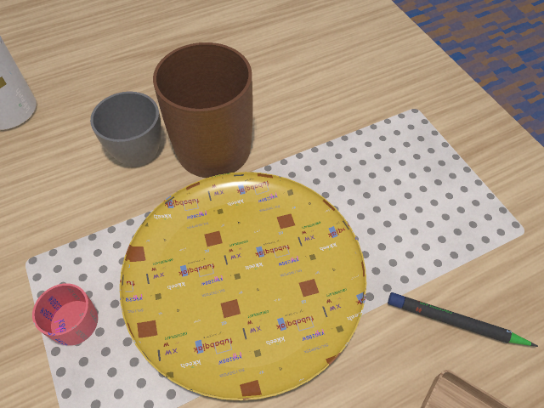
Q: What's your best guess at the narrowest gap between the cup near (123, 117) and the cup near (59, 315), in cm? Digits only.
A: 16
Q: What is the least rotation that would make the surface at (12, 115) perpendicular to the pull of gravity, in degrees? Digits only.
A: 90
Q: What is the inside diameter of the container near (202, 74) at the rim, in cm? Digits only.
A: 10
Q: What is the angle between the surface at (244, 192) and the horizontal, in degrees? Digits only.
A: 14
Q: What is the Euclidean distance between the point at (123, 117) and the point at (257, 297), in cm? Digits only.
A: 28
